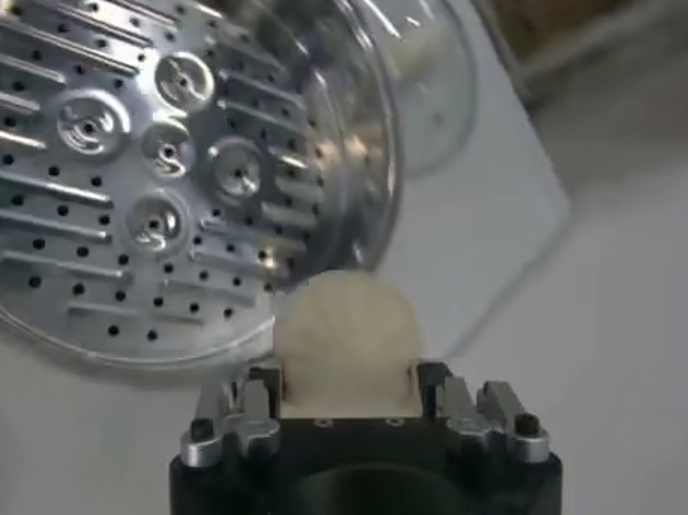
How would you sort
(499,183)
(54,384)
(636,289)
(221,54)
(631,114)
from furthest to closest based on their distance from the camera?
(631,114), (499,183), (636,289), (54,384), (221,54)

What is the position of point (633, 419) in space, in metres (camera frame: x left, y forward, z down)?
(-0.257, 0.445, 0.144)

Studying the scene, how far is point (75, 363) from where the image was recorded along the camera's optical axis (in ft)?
0.826

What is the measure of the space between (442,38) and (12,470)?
0.698 meters

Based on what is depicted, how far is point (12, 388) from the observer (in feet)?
1.293

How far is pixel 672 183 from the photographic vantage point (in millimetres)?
729

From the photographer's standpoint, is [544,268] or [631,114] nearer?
[544,268]

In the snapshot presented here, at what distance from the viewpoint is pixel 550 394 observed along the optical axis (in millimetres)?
511

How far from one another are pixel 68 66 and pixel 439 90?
490 millimetres

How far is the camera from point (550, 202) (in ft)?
2.625

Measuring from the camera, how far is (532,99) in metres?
1.522

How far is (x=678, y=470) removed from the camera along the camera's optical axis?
0.394m

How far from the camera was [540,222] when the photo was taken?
30.74 inches

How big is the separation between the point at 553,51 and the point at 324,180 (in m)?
1.488

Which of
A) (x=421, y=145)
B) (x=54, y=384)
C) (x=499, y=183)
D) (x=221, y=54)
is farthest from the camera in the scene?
(x=499, y=183)

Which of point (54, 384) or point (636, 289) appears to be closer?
point (54, 384)

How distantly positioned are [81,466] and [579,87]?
138.8 centimetres

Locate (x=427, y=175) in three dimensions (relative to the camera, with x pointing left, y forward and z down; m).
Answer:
(-0.111, 0.662, -0.108)

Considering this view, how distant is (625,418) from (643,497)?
0.075m

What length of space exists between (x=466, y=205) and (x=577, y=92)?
0.813 metres

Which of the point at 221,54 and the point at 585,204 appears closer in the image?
the point at 221,54

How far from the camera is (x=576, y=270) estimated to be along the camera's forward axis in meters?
0.664

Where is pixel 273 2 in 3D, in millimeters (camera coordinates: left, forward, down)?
(53, 365, -190)
